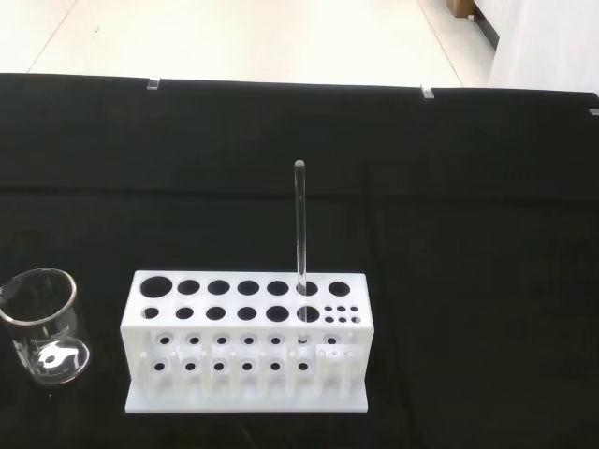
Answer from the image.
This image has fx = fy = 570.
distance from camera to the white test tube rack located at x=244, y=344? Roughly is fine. 21 inches
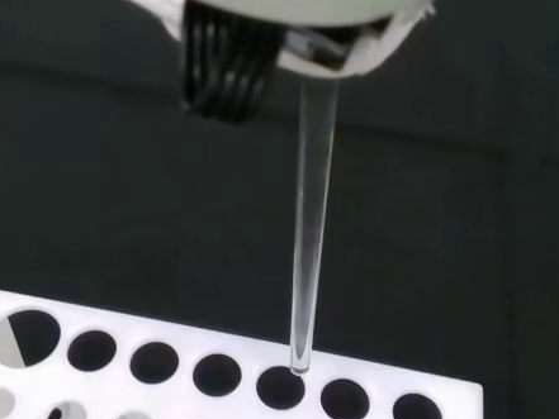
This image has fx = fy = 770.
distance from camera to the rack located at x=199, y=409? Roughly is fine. 13 inches
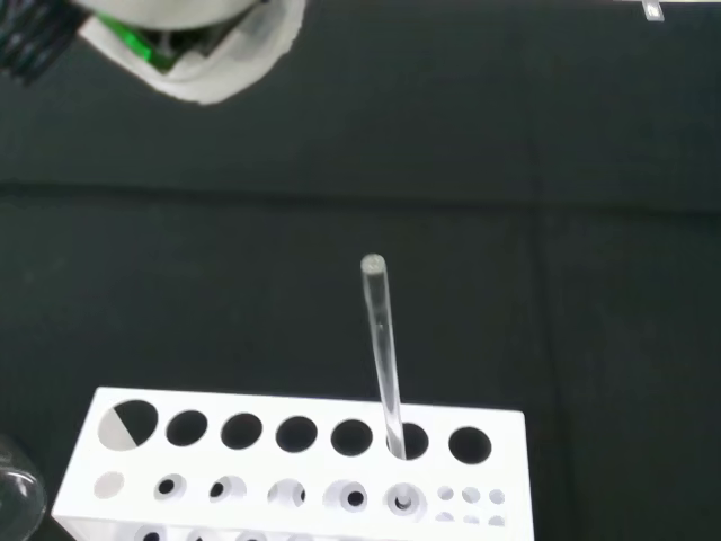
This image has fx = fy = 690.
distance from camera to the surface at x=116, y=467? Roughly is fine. 14 inches
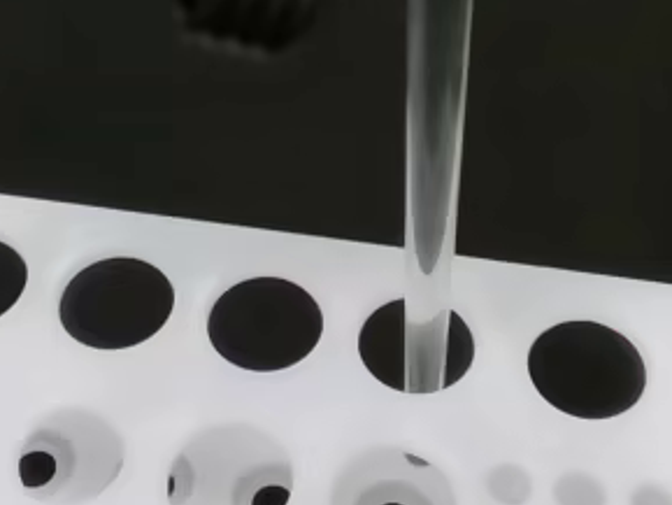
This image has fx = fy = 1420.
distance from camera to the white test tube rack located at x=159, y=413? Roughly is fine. 10 inches
